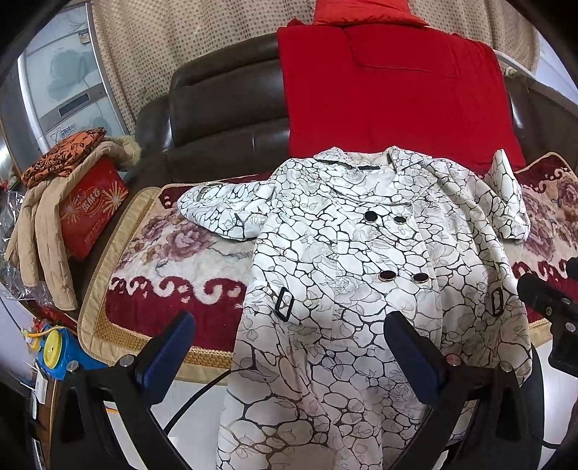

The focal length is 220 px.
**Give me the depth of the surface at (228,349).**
It's roughly 310 mm from the lens.

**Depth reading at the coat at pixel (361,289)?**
The depth is 285 mm.

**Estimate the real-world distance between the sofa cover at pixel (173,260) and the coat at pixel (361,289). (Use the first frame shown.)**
Approximately 370 mm.

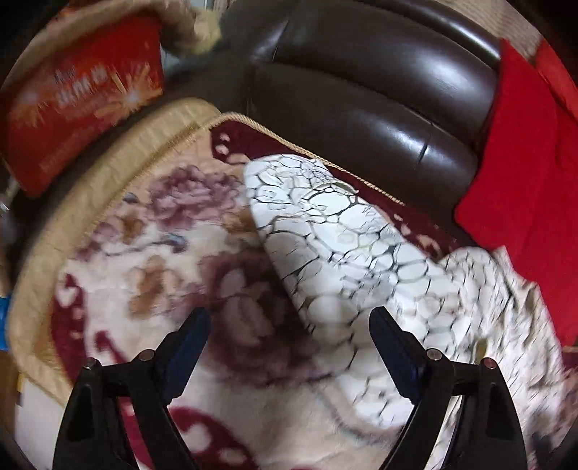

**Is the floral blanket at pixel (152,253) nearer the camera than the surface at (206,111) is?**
Yes

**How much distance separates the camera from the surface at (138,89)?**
That's 226 mm.

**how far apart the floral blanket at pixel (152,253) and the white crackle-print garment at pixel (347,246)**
Around 218 mm, point to point.

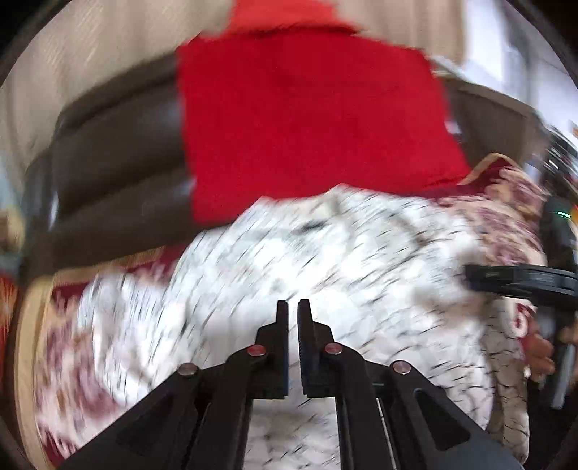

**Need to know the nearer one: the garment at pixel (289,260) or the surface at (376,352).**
It looks like the surface at (376,352) is nearer.

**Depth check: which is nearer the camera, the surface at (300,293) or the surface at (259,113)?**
The nearer one is the surface at (300,293).

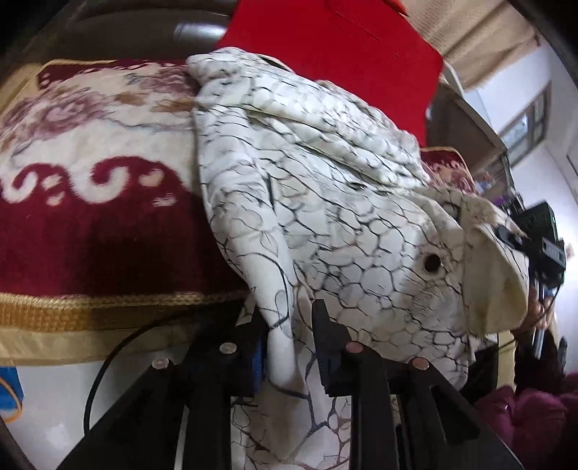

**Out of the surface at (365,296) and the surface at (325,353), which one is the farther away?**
It's the surface at (365,296).

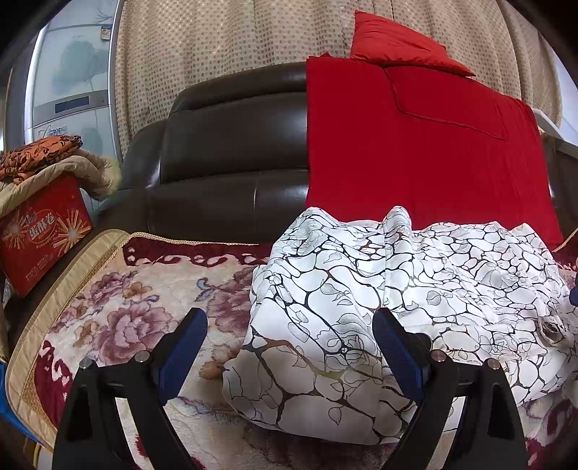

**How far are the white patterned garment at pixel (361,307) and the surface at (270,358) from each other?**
They're about 94 mm apart.

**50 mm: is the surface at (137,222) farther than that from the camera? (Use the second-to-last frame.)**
Yes

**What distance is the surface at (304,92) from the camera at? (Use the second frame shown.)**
Looks like 341 mm.

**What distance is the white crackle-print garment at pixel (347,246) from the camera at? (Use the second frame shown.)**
The depth is 238 mm.

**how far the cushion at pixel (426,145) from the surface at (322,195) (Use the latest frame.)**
304 mm

